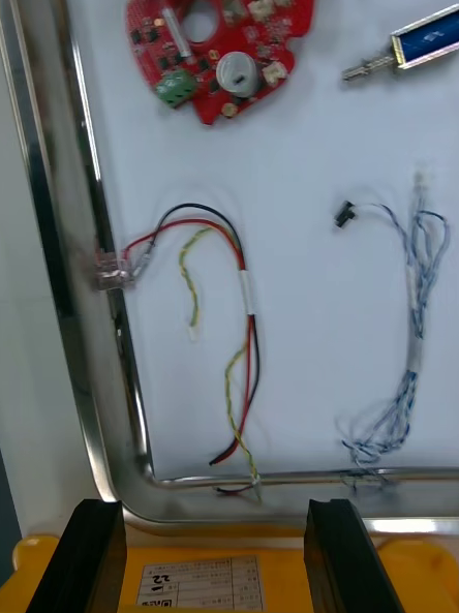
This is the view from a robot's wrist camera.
**Is it more than 40 centimeters from the camera to the yellow bin at pixel <197, 588>? True or false?**
False

**hey which is further back, point <325, 446> or point <250, 612>**
point <325, 446>

**Which is closest to the camera between the tray at pixel <79, 294> and point <154, 364>?**
tray at pixel <79, 294>

**Of point <234, 316> and point <406, 64>, which lies nearer to the camera?**
point <406, 64>

